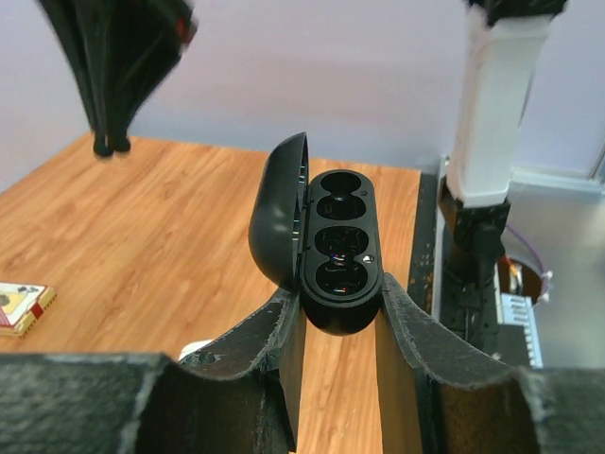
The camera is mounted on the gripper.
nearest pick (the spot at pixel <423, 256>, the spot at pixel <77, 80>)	The spot at pixel <77, 80>
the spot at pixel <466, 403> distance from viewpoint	4.4 centimeters
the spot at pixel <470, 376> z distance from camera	6.1 centimeters
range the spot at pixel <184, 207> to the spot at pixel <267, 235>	62.1 centimeters
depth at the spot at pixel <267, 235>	10.8 centimeters
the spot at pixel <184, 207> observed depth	70.1 centimeters
